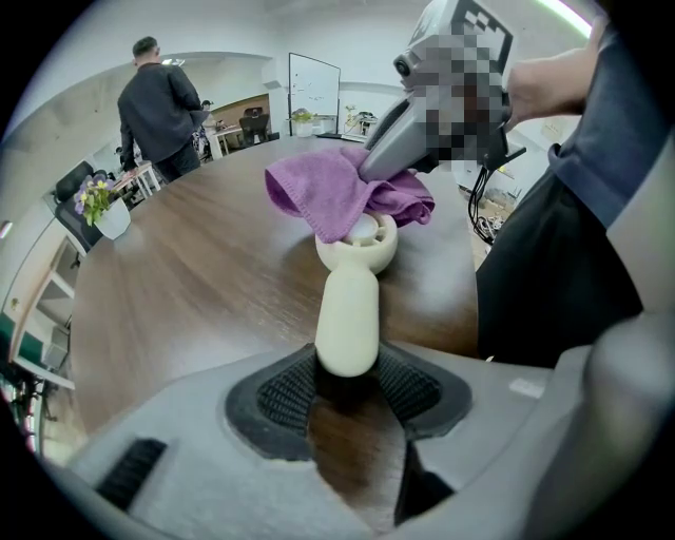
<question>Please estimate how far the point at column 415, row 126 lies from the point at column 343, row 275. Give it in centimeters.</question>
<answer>~12.5 centimetres</answer>
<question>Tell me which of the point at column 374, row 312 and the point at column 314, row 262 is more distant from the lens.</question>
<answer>The point at column 314, row 262</answer>
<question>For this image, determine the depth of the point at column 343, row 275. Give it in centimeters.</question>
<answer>~11.9 centimetres</answer>
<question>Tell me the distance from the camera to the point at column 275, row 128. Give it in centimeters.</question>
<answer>~269.8 centimetres</answer>
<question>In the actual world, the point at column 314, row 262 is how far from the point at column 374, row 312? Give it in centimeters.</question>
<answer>~8.0 centimetres</answer>
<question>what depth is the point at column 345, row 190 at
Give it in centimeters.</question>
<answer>~11.8 centimetres</answer>
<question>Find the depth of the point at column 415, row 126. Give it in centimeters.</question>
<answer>~8.7 centimetres</answer>
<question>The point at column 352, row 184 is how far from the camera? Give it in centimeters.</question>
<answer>~12.1 centimetres</answer>
